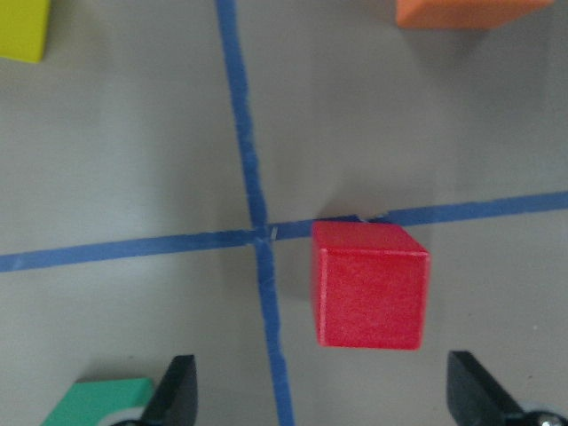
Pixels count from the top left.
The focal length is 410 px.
Which one's closer to my fingers, the yellow block @ (x=22, y=17) or the red block @ (x=369, y=266)?
Answer: Nearer: the red block
